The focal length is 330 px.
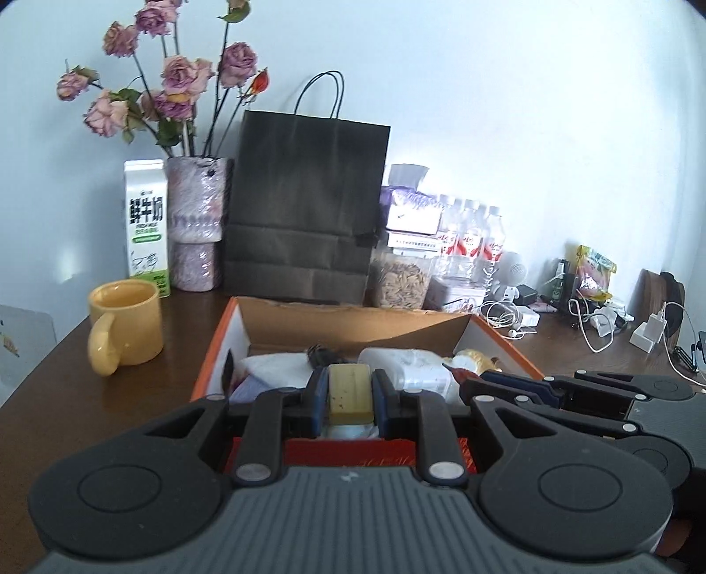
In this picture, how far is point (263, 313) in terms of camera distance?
0.40 meters

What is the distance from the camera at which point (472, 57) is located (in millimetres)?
559

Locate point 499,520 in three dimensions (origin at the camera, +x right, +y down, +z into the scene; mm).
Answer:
(25, 39, 42)

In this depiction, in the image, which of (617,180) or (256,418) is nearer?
(256,418)

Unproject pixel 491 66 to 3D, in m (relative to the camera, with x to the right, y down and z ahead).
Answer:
(0.323, -0.521, 0.571)

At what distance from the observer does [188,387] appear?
0.32 meters

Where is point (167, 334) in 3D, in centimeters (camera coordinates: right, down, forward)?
(-25.5, 5.5, 40.8)

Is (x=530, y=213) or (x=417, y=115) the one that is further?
(x=530, y=213)

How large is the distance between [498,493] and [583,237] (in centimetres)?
97.9

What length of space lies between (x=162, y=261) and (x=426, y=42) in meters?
0.68

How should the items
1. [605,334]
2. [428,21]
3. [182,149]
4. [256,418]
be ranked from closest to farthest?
[256,418] → [182,149] → [428,21] → [605,334]

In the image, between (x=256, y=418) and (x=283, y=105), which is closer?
(x=256, y=418)

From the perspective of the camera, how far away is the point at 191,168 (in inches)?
18.28

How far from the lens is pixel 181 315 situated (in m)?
0.46

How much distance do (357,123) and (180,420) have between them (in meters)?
0.53

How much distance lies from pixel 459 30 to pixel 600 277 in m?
0.78

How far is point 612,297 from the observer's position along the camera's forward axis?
79.7 centimetres

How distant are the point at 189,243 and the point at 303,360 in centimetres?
35.0

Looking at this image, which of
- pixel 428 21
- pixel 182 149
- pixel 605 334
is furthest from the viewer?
pixel 605 334

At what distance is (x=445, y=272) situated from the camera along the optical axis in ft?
2.23

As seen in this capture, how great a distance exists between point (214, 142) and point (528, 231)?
738 millimetres

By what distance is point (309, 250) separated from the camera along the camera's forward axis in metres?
0.56

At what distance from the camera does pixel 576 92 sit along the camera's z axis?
0.61 meters
